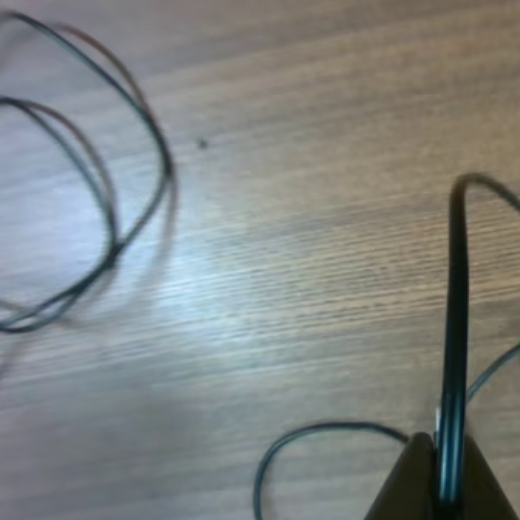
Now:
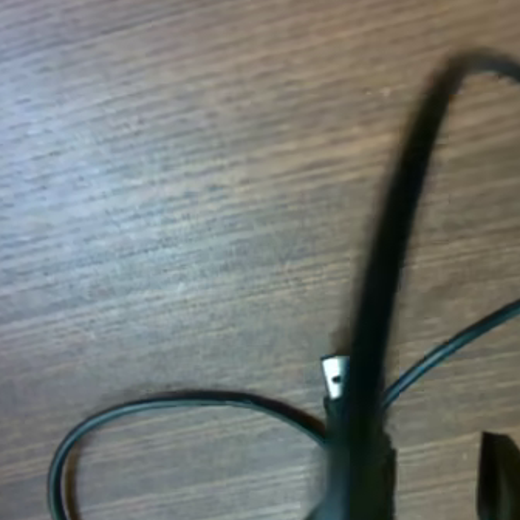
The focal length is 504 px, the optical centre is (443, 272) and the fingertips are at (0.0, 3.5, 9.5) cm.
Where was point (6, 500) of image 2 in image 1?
[227, 476]
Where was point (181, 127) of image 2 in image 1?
[366, 273]
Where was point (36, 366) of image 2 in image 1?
[261, 395]
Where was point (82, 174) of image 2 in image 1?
[311, 292]
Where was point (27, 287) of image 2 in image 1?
[267, 349]
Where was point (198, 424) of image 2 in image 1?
[346, 440]
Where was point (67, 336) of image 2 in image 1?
[282, 380]
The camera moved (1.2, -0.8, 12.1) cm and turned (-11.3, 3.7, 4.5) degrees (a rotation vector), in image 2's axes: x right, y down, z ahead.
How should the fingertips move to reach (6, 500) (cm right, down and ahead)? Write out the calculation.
In image 1: (227, 476)
Lens distortion: small
With the camera's turn undone = (227, 476) rotated by (11.3, -3.7, -4.5) degrees = (214, 388)
Shift in x = 214 - 6 = 208 px
Pixels from centre = 214 - 443 = -229 px
Depth = (focal length * move right - pixels from centre * move ahead) / shift = (504 * 1.2 - (-229) * 12.1) / 208 = (604.8 - (-2770.9)) / 208 = 3375.7 / 208 = 16.2 cm
Right of the camera: about -14.2 cm
Down from the camera: about 7.4 cm
From the fingertips = (right, down, depth) - fingertips = (-14.2, 7.4, 16.2) - (0.0, 3.5, 9.5) = (-14.2, 3.9, 6.7) cm
Is that point where the fingertips would close? no
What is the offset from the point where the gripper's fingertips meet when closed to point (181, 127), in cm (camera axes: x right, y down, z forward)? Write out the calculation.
In image 1: (366, 273)
Lens distortion: small
With the camera's turn undone = (366, 273) rotated by (11.3, -3.7, -4.5) degrees = (327, 179)
Shift in x = 327 - 181 = 146 px
Pixels from centre = 327 - 443 = -116 px
Depth = (focal length * move right - pixels from centre * move ahead) / shift = (504 * 1.2 - (-116) * 12.1) / 146 = (604.8 - (-1403.6)) / 146 = 2008.4 / 146 = 13.8 cm
Right of the camera = (x - centre x) * depth / focal length = (181 - 443) * 13.8 / 504 = -7.2 cm
Down from the camera = (y - centre y) * depth / focal length = (127 - 272) * 13.8 / 504 = -4.0 cm
From the fingertips = (right, down, depth) - fingertips = (-7.2, -4.0, 13.8) - (0.0, 3.5, 9.5) = (-7.2, -7.5, 4.3) cm
Is that point where the fingertips would close? no
